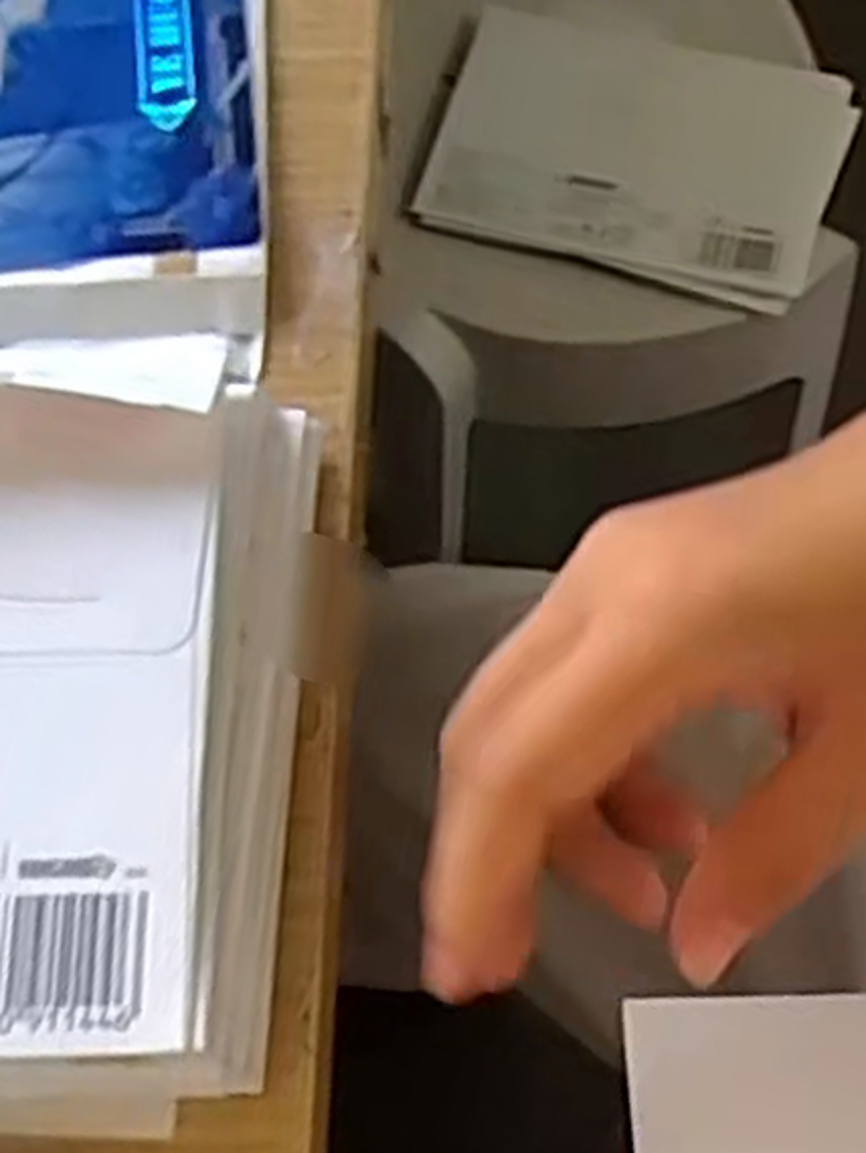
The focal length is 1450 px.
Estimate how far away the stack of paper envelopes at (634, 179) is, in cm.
66.4
